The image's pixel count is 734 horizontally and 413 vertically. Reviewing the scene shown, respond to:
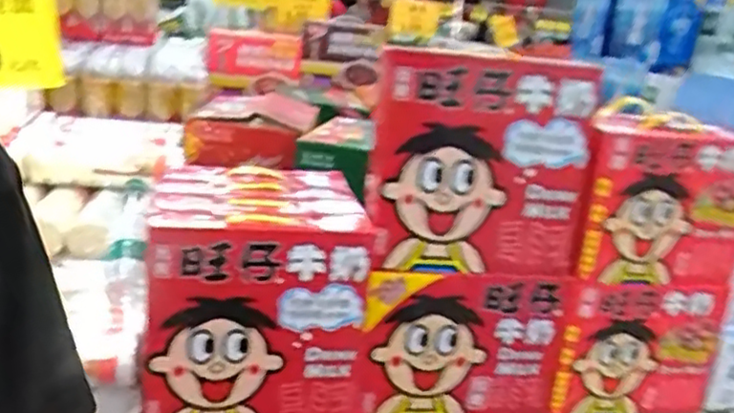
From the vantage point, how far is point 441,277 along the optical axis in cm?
82.8

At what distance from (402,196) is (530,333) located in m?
0.25

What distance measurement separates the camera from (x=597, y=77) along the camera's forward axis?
771 millimetres

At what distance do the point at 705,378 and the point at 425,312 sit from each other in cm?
44.2

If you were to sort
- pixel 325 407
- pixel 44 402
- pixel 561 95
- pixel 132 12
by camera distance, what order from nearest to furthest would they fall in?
pixel 44 402, pixel 561 95, pixel 325 407, pixel 132 12

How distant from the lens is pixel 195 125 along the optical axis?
121.5 cm

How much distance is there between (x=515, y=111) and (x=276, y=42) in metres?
1.20

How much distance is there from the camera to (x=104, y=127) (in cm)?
133.4

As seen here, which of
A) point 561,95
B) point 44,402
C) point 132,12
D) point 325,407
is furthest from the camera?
point 132,12

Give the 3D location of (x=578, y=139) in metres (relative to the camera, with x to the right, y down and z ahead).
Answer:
(0.253, -0.080, 0.807)

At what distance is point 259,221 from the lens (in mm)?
765

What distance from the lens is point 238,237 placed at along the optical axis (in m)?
0.74

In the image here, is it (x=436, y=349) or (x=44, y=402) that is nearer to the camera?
(x=44, y=402)

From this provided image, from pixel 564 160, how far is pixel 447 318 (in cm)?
24.5

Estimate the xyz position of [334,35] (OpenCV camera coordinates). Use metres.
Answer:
(-0.090, -0.464, 1.835)

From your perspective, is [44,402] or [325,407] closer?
[44,402]

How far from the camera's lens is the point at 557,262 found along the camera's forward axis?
0.84 meters

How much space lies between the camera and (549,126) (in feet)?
2.56

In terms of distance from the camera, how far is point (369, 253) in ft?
2.62

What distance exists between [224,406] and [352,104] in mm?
901

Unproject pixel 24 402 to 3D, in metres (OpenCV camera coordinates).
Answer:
(-0.159, 0.091, 0.313)

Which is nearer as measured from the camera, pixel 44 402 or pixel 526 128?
pixel 44 402

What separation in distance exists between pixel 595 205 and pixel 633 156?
75mm
